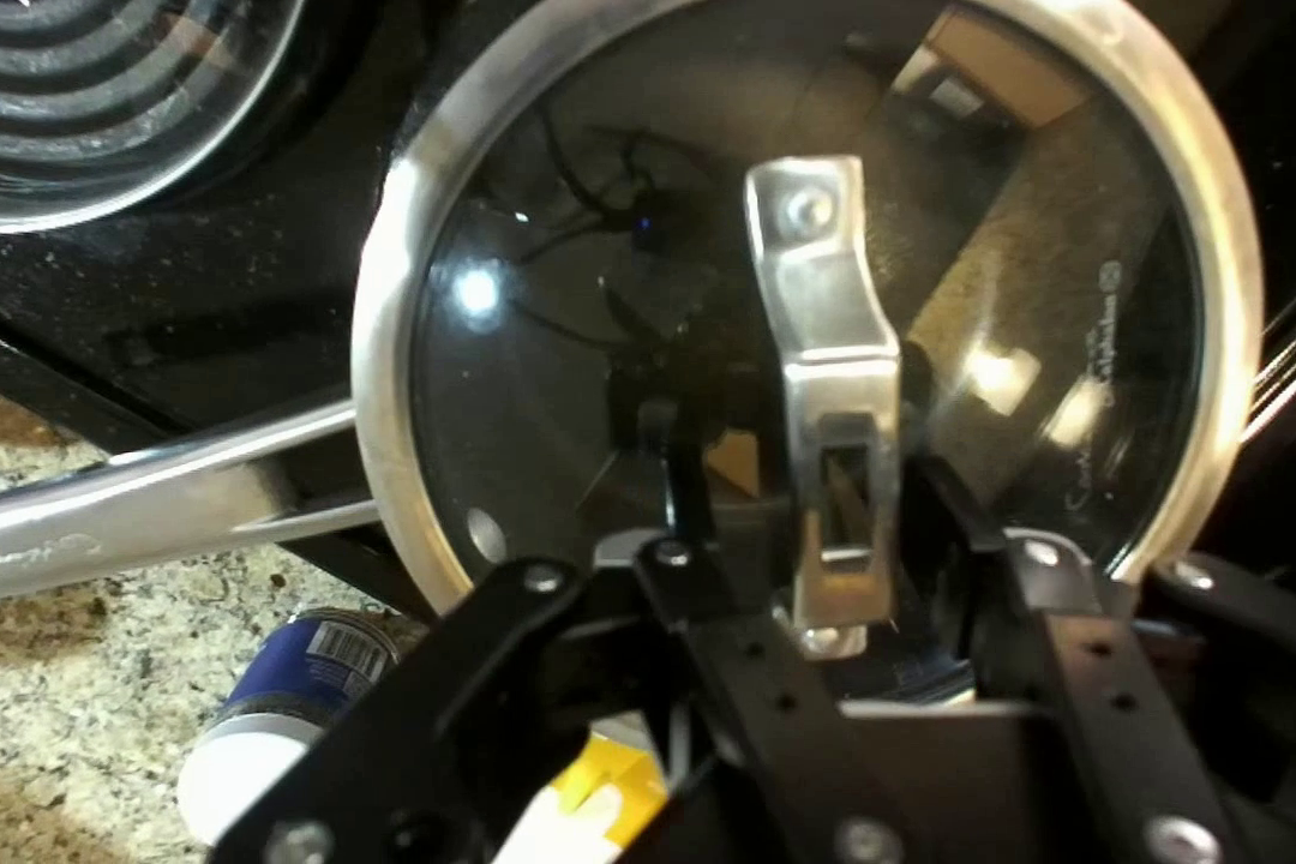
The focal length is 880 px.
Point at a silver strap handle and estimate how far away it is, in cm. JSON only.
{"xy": [825, 299], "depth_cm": 14.9}
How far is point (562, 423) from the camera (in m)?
0.19
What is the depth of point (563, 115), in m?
0.16
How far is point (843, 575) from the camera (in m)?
0.16
